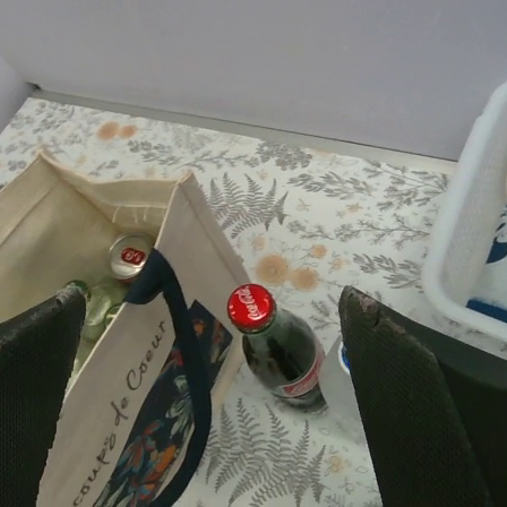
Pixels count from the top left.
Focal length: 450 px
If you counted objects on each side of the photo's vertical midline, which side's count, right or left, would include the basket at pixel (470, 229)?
Right
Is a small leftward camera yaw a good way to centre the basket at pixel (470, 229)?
No
